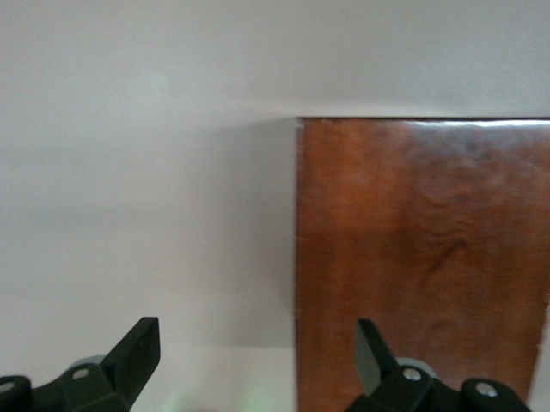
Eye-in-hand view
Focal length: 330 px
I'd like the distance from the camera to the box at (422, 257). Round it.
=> 0.32 m
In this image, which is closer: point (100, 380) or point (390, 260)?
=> point (100, 380)
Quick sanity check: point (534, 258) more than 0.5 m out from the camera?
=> nope
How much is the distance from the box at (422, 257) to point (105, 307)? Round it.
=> 0.55 m
